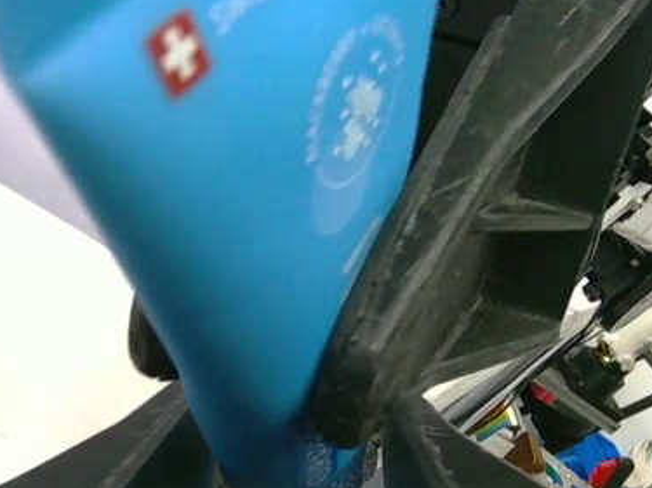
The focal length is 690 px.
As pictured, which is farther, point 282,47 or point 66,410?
point 66,410

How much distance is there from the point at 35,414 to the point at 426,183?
0.457 metres

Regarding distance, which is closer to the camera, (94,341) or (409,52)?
(409,52)

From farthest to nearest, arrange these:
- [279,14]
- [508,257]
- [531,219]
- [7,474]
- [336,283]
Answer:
[7,474] → [508,257] → [531,219] → [336,283] → [279,14]

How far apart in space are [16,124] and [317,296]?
0.673m

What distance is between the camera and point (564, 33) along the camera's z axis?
98 mm

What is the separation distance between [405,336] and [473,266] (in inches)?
1.49

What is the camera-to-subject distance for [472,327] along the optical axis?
0.389ft

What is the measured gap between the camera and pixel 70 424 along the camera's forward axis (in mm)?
479

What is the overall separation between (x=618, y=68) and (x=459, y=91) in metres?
0.047

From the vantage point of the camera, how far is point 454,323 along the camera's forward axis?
0.356 ft

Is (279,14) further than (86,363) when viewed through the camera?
No

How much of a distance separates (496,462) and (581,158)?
0.063 metres

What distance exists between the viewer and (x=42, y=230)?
2.076 ft

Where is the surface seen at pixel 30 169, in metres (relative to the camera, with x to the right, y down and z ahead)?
(-0.291, -0.073, 0.677)

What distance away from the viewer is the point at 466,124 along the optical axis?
0.292 ft

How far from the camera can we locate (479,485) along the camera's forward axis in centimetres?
8.3

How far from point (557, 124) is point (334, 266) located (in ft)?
0.256

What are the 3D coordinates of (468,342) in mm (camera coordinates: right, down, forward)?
(24, 17, 113)

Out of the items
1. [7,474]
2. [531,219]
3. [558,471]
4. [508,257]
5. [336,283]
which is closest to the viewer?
[336,283]

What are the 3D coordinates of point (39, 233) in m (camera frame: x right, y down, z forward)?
(-0.263, -0.009, 0.626)

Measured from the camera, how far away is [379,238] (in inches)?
3.10

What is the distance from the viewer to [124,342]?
0.585m
